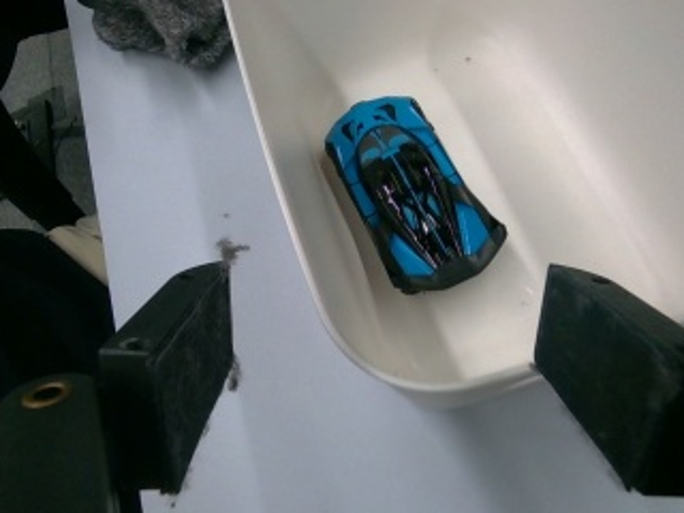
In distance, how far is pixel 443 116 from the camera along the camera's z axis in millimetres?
331

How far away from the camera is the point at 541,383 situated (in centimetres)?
25.4

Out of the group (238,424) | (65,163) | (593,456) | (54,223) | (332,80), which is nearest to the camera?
(593,456)

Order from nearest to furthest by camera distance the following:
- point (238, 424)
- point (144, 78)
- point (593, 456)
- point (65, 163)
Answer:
point (593, 456)
point (238, 424)
point (144, 78)
point (65, 163)

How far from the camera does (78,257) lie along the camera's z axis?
0.46 m

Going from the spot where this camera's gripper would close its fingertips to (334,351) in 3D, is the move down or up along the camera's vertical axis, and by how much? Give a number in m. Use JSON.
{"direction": "down", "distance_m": 0.051}

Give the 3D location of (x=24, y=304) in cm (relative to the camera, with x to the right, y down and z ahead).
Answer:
(-28.1, 4.3, 40.7)

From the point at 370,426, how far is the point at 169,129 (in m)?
0.28

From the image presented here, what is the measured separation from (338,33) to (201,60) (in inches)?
4.61

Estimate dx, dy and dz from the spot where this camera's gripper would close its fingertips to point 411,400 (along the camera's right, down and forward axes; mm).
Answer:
(31, 75, 151)

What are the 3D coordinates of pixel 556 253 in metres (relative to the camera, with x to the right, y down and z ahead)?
(0.129, -0.002, 0.279)

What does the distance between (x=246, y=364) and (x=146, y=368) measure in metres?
0.23

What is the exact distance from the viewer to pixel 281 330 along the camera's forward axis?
29.4cm

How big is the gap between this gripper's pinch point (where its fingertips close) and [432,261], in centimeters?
14.7

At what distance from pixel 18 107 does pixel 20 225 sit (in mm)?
444

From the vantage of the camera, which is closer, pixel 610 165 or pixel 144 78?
pixel 610 165

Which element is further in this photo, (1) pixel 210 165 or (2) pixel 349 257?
(1) pixel 210 165

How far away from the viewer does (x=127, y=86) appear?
404 mm

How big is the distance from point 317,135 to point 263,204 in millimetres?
62

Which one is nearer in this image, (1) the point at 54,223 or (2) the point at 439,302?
(2) the point at 439,302

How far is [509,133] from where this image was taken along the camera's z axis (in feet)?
1.03

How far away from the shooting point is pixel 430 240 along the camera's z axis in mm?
259

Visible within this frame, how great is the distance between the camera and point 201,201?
343 millimetres

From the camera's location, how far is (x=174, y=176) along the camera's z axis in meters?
0.36

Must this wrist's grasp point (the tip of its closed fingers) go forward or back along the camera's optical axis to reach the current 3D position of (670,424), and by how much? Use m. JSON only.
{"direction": "back", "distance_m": 0.046}

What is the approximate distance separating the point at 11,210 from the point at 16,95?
17.48 inches

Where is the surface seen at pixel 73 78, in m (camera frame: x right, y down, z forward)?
(-0.831, -0.554, 1.426)
